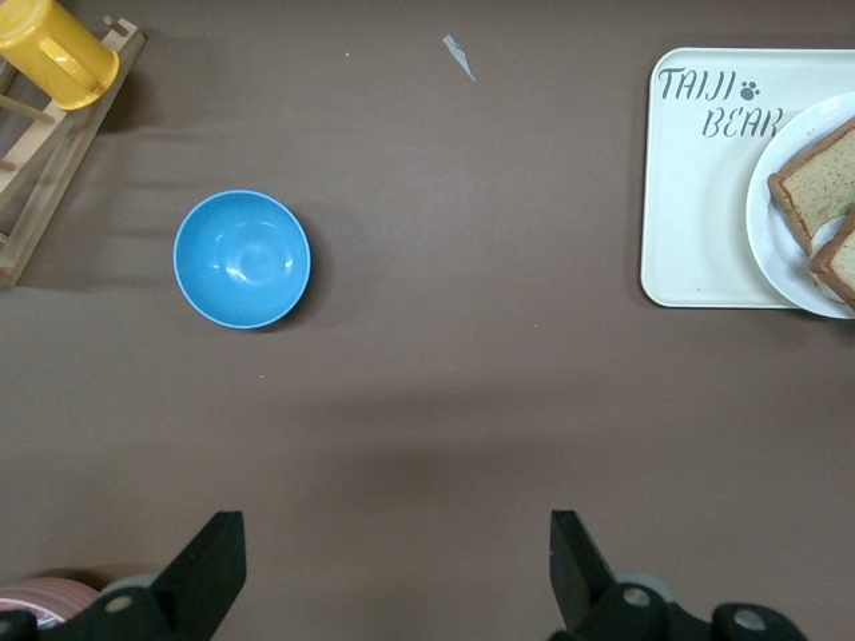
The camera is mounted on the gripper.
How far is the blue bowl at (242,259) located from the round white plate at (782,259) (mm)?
574
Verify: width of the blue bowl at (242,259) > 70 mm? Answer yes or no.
Yes
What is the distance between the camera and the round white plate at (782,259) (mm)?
544
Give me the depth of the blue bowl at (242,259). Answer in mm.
553
